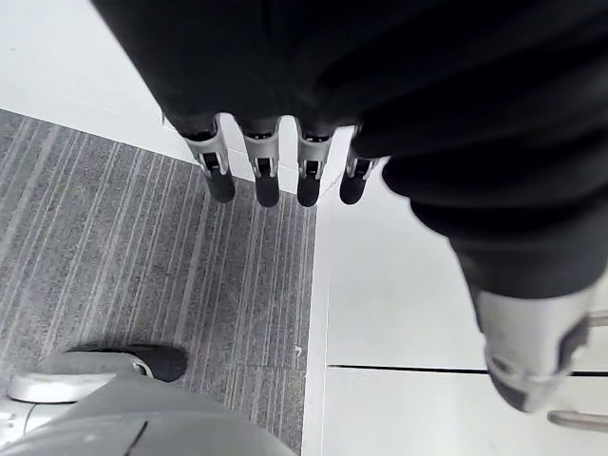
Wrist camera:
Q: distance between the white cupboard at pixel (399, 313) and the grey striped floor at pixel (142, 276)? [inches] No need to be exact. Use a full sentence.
The distance separating the white cupboard at pixel (399, 313) and the grey striped floor at pixel (142, 276) is roughly 19 in.
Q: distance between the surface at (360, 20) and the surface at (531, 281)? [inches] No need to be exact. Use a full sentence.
The distance separating the surface at (360, 20) and the surface at (531, 281) is roughly 3 in.
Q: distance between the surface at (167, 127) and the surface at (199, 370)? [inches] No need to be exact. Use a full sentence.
The distance separating the surface at (167, 127) and the surface at (199, 370) is roughly 19 in.
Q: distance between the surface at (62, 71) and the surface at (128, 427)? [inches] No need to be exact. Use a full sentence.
The distance separating the surface at (62, 71) and the surface at (128, 427) is roughly 23 in.
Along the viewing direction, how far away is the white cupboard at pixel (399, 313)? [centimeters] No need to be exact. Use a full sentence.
The camera sees the white cupboard at pixel (399, 313) at a depth of 39 cm.
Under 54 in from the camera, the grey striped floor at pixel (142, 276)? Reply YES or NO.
YES.
